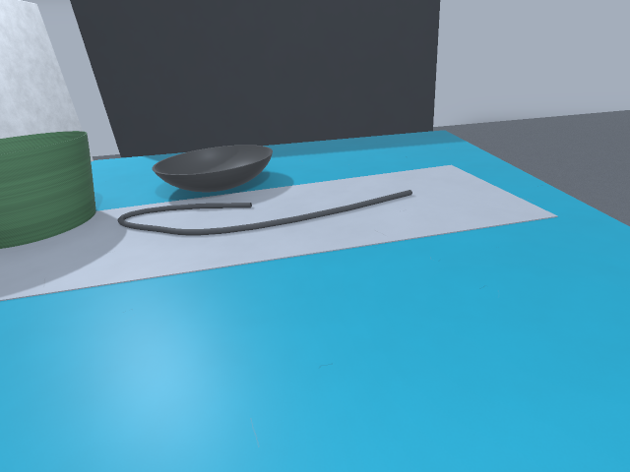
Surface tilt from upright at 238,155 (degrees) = 40
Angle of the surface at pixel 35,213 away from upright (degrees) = 13
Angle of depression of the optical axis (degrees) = 26
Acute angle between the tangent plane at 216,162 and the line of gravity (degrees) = 49
